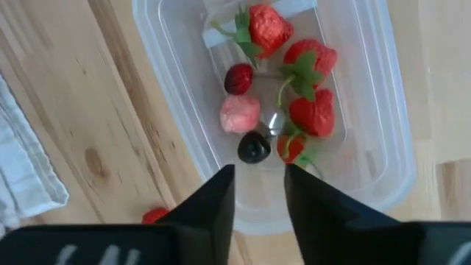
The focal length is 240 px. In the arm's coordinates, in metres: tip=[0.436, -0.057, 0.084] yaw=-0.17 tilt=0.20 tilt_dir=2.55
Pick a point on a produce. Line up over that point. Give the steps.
Produce: pixel (239, 114)
Where the gripper would land: (273, 130)
Error right in the picture ≈ -0.024 m
Error up in the picture ≈ 0.014 m
Picture right, in the arm's axes = (cos(yaw), sin(yaw)) = (cos(-0.17), sin(-0.17)) = (0.986, -0.169)
Picture up, in the arm's axes = (-sin(yaw), cos(yaw)) = (0.169, 0.986)
Move = error right × picture right + error up × picture up = -0.024 × (0.986, -0.169) + 0.014 × (0.169, 0.986) = (-0.021, 0.018) m
New position = tip + move = (0.436, -0.057) + (-0.021, 0.018) = (0.415, -0.039) m
Length of the move = √((-0.021)² + 0.018²) = 0.028 m
Already lined up (within 0.02 m)? 0.028 ≥ 0.02, so no
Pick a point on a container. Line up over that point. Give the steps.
Container: pixel (365, 162)
Where the gripper would land: (273, 130)
Error right in the picture ≈ 0.075 m
Error up in the picture ≈ -0.027 m
Picture right, in the arm's axes = (cos(yaw), sin(yaw)) = (cos(-0.17), sin(-0.17)) = (0.986, -0.169)
Picture up, in the arm's axes = (-sin(yaw), cos(yaw)) = (0.169, 0.986)
Move = error right × picture right + error up × picture up = 0.075 × (0.986, -0.169) + (-0.027) × (0.169, 0.986) = (0.069, -0.039) m
New position = tip + move = (0.436, -0.057) + (0.069, -0.039) = (0.505, -0.096) m
Length of the move = √(0.069² + (-0.039)²) = 0.079 m
Already lined up (within 0.02 m)? 0.079 ≥ 0.02, so no
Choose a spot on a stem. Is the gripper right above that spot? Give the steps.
Stem: pixel (291, 77)
Where the gripper would land: (273, 130)
Error right in the picture ≈ 0.011 m
Error up in the picture ≈ 0.040 m
Picture right, in the arm's axes = (cos(yaw), sin(yaw)) = (cos(-0.17), sin(-0.17)) = (0.986, -0.169)
Picture up, in the arm's axes = (-sin(yaw), cos(yaw)) = (0.169, 0.986)
Move = error right × picture right + error up × picture up = 0.011 × (0.986, -0.169) + 0.040 × (0.169, 0.986) = (0.018, 0.038) m
New position = tip + move = (0.436, -0.057) + (0.018, 0.038) = (0.454, -0.019) m
Length of the move = √(0.018² + 0.038²) = 0.042 m
Lined up (within 0.02 m)? 0.042 ≥ 0.02, so no
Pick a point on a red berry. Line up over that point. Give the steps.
Red berry: pixel (238, 82)
Where the gripper would land: (273, 130)
Error right in the picture ≈ -0.026 m
Error up in the picture ≈ 0.037 m
Picture right, in the arm's axes = (cos(yaw), sin(yaw)) = (cos(-0.17), sin(-0.17)) = (0.986, -0.169)
Picture up, in the arm's axes = (-sin(yaw), cos(yaw)) = (0.169, 0.986)
Move = error right × picture right + error up × picture up = -0.026 × (0.986, -0.169) + 0.037 × (0.169, 0.986) = (-0.019, 0.041) m
New position = tip + move = (0.436, -0.057) + (-0.019, 0.041) = (0.417, -0.016) m
Length of the move = √((-0.019)² + 0.041²) = 0.045 m
Already lined up (within 0.02 m)? 0.045 ≥ 0.02, so no
